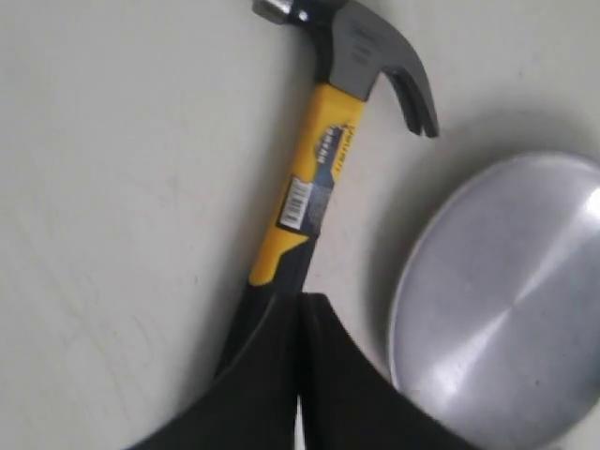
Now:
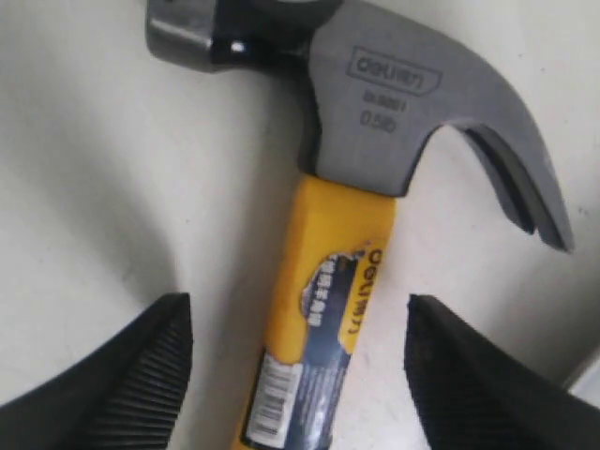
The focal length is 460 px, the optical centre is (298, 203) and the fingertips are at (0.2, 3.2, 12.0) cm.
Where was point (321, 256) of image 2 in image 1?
[327, 126]
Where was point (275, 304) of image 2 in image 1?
[300, 151]
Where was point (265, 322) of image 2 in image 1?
[292, 164]
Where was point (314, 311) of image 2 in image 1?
[321, 155]
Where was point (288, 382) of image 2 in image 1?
[305, 192]
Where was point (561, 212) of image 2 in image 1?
[432, 116]
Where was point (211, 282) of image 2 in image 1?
[257, 147]
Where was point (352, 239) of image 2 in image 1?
[342, 118]
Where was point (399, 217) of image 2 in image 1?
[362, 112]
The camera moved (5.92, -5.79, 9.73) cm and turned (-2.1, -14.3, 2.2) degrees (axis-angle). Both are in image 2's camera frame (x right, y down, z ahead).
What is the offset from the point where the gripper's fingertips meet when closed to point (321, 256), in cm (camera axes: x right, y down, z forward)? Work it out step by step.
In image 1: (327, 126)
Lens distortion: small
Without the rotation = (327, 126) rotated by (2.1, 14.3, -2.2) degrees = (444, 101)
Parallax in y = 101 − 256 = -155 px
Pixels from centre = 101 − 203 = -102 px
Depth = (focal length × move down − pixels from centre × move ahead) ÷ parallax = (460 × (-5.79) − (-102) × 9.73) ÷ (-155) = (-2663.4 − (-992.46)) ÷ (-155) = -1670.94 ÷ (-155) = 10.8 cm
Right of the camera = (x − centre x) × depth ÷ focal length = (321 − 298) × 10.8 ÷ 460 = 0.5 cm
Down from the camera = (y − centre y) × depth ÷ focal length = (256 − 203) × 10.8 ÷ 460 = 1.2 cm
Offset = (right, down, depth) − fingertips = (0.5, 1.2, 10.8) − (0.2, 3.2, 12.0) = (0.3, -2.0, -1.2) cm
Would the fingertips close on that exact spot? no
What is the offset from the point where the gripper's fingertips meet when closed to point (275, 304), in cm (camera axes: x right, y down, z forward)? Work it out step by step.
In image 1: (300, 151)
Lens distortion: small
Without the rotation = (300, 151) rotated by (2.1, 14.3, -2.2) degrees = (415, 129)
Parallax in y = 129 − 304 = -175 px
Pixels from centre = 129 − 203 = -74 px
Depth = (focal length × move down − pixels from centre × move ahead) ÷ parallax = (460 × (-5.79) − (-74) × 9.73) ÷ (-175) = (-2663.4 − (-720.02)) ÷ (-175) = -1943.38 ÷ (-175) = 11.1 cm
Right of the camera = (x − centre x) × depth ÷ focal length = (275 − 298) × 11.1 ÷ 460 = -0.6 cm
Down from the camera = (y − centre y) × depth ÷ focal length = (304 − 203) × 11.1 ÷ 460 = 2.4 cm
Offset = (right, down, depth) − fingertips = (-0.6, 2.4, 11.1) − (0.2, 3.2, 12.0) = (-0.8, -0.8, -0.9) cm
Would the fingertips close on that exact spot? maybe
